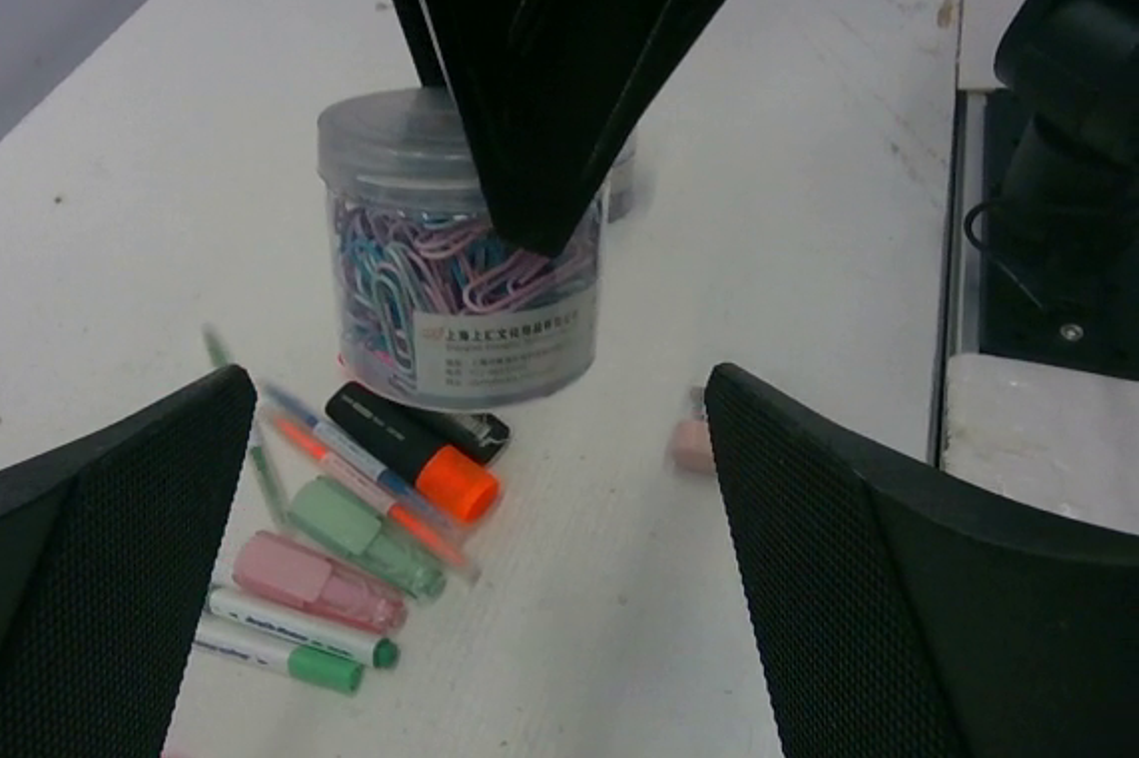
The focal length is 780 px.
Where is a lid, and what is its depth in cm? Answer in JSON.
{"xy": [316, 667], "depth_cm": 33.1}
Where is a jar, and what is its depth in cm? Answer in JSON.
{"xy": [457, 318], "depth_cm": 14.2}
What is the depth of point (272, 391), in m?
0.431
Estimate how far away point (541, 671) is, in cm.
32.5
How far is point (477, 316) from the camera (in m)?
0.142
